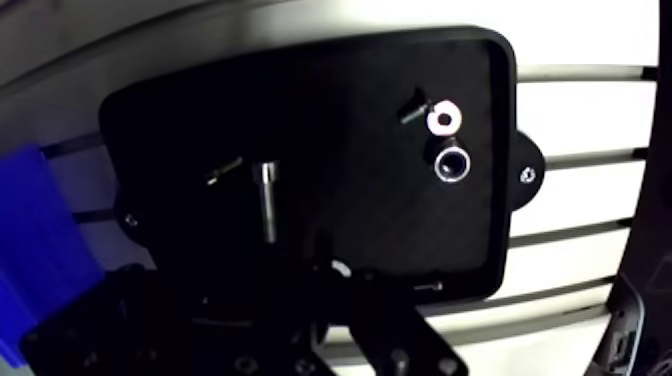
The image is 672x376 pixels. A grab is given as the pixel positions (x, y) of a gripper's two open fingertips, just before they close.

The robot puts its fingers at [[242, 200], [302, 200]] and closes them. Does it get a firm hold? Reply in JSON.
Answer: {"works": true}

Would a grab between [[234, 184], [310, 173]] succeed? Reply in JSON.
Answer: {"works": true}

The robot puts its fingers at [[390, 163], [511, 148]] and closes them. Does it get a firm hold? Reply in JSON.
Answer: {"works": false, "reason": "blocked"}

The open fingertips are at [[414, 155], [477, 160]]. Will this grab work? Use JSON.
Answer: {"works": true}

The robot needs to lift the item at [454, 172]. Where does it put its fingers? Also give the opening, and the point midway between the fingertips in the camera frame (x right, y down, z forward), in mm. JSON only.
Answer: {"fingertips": [[411, 176], [482, 134]], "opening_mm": 41, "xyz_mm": [56, -21, 180]}

